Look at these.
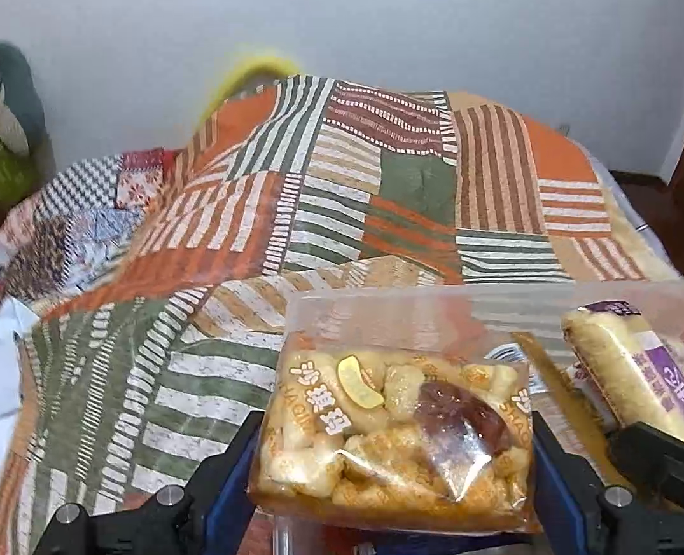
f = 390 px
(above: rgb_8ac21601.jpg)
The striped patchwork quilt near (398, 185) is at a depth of 18.0 in.
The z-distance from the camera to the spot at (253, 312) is 10.0 in.
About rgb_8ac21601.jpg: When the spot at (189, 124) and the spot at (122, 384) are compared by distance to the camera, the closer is the spot at (122, 384).
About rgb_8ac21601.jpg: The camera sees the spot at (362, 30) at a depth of 46.0 in.
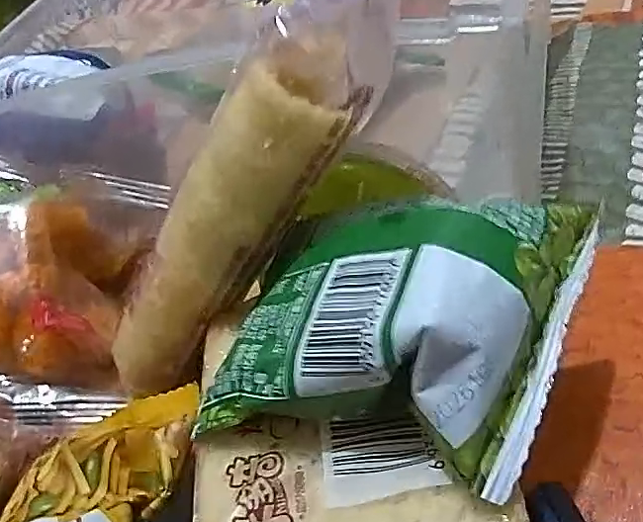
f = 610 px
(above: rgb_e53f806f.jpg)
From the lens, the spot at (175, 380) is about 5.6 in away.
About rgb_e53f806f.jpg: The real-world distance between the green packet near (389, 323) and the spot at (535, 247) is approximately 1.1 in.
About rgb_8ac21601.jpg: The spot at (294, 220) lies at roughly 15.5 in from the camera.
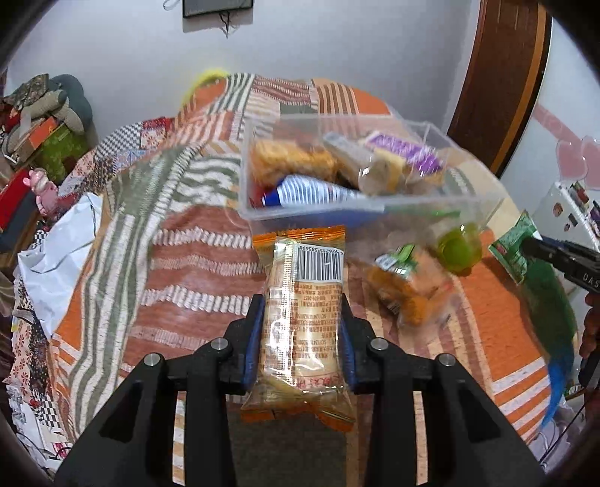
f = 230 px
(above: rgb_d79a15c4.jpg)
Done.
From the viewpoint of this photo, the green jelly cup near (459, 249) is 7.3 in away.
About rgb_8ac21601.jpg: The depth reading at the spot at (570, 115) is 57.0 in.
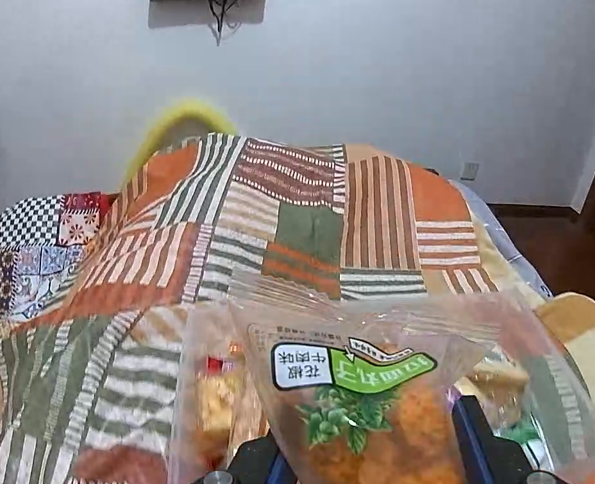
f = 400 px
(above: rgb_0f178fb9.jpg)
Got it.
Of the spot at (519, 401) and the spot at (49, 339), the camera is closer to the spot at (519, 401).
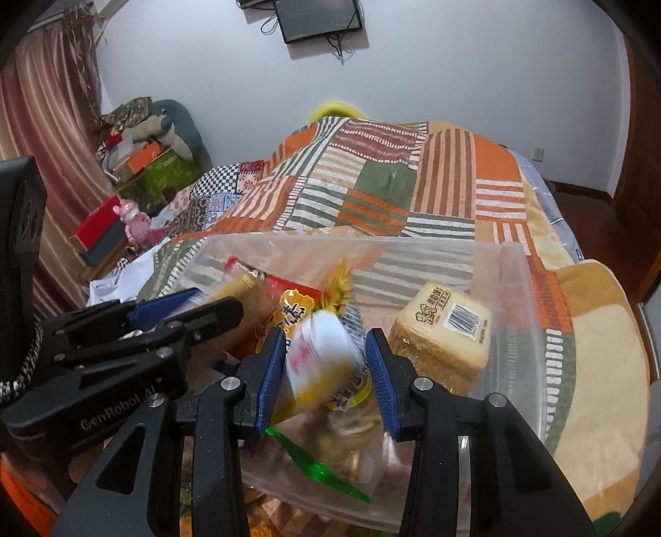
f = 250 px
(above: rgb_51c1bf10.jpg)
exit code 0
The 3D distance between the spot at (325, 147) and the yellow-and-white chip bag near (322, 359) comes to 19.3 in.
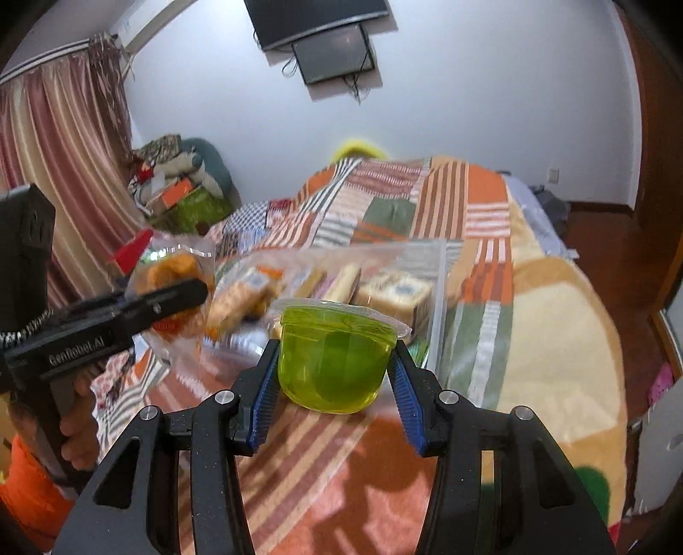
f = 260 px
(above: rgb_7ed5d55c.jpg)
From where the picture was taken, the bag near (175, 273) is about 6.0 in away.
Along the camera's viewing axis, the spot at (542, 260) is 10.1 in out.
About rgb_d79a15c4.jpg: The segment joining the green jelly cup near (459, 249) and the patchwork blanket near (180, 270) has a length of 10.6 in.
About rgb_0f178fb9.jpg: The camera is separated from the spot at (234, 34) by 50.9 in.
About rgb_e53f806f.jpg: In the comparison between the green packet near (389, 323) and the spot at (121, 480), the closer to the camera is the green packet near (389, 323).
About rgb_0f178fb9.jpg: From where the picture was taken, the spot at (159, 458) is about 9.3 in away.
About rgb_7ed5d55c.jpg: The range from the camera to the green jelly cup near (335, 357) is 3.8 in.
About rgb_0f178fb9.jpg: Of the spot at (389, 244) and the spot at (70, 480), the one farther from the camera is the spot at (389, 244).
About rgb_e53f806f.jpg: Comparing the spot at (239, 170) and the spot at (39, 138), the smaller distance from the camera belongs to the spot at (239, 170).
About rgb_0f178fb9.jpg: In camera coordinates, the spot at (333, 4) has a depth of 50.6 in.
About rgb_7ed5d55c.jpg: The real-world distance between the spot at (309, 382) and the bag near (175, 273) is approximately 4.7 in.
